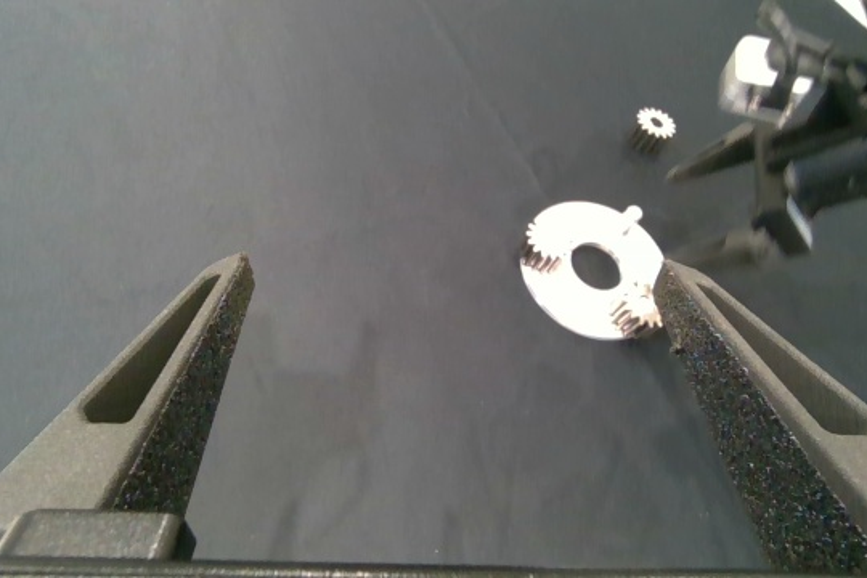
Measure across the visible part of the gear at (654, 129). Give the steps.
Actual size: about 4.8 cm
Opposite edges: (647, 152), (660, 111)
Size in the image = sqrt((660 - 647)^2 + (152 - 111)^2) = 43 px
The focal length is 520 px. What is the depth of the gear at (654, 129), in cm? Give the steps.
Distance = focal length * actual size / size in the image = 520 * 4.8 / 43 = 58.0 cm
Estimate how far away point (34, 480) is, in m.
0.069
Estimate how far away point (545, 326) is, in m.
0.437
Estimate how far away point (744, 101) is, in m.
0.363
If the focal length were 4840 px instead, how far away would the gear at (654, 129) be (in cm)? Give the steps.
Distance = focal length * actual size / size in the image = 4840 * 4.8 / 43 = 540.3 cm
